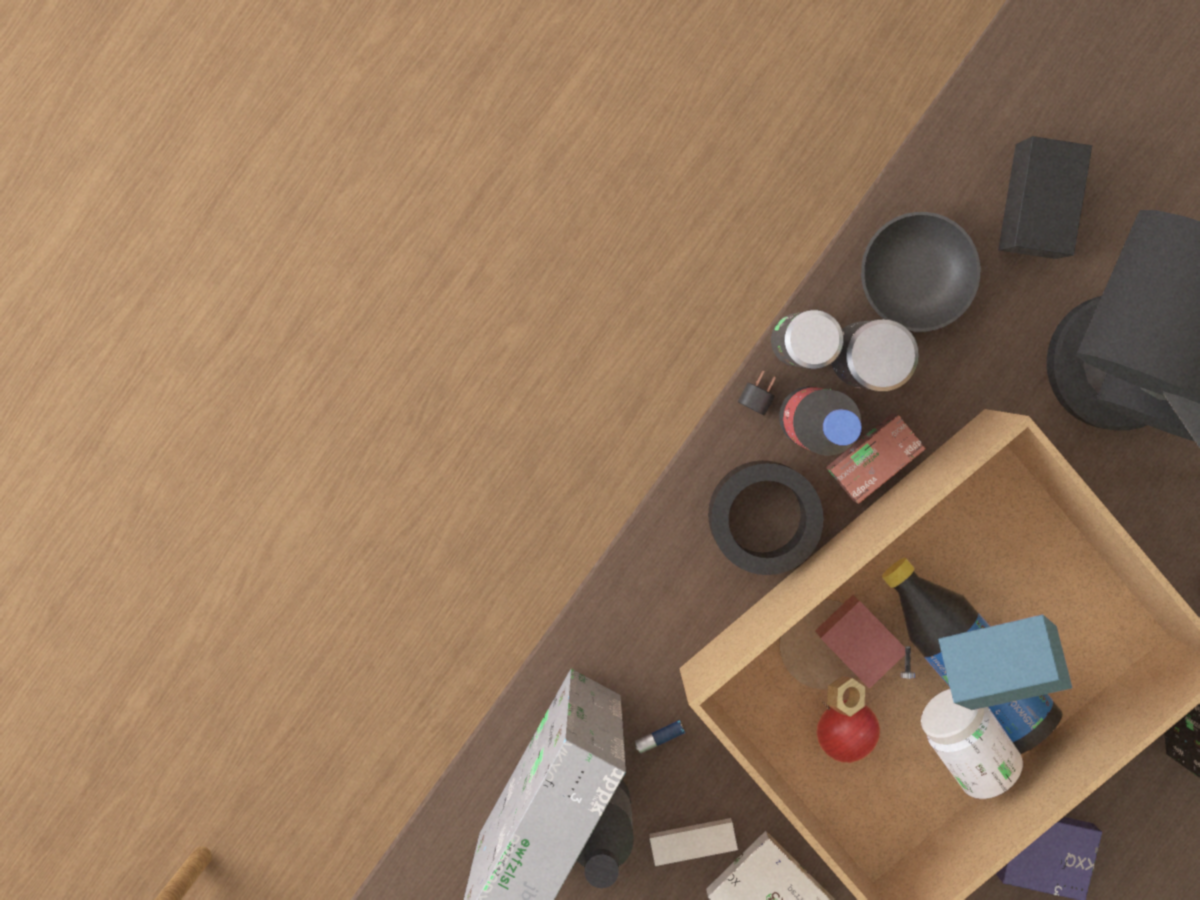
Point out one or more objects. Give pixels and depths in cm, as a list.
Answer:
- bowl (920, 271): 165.5 cm
- battery (659, 736): 167.3 cm

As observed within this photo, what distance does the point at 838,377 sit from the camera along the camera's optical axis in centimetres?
166.5

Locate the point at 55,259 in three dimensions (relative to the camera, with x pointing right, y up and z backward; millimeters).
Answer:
(-765, 268, -2351)

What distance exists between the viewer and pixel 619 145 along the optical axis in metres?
2.342

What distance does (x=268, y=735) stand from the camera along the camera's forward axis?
2.393 metres

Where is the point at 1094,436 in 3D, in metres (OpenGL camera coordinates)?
(0.493, 0.013, -1.669)

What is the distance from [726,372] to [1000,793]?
90.8 centimetres

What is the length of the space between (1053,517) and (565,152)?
0.968 meters

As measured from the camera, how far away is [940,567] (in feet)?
5.492

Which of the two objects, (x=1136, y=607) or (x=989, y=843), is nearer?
(x=989, y=843)

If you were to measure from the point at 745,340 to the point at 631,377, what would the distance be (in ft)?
0.554

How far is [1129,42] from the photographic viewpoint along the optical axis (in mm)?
1645

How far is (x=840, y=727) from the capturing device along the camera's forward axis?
5.332ft

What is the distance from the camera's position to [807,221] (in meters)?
2.349

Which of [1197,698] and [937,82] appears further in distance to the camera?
[937,82]

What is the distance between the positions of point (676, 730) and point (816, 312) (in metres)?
0.447

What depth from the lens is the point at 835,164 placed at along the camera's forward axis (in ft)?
7.692

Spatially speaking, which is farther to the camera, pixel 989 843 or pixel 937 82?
pixel 937 82
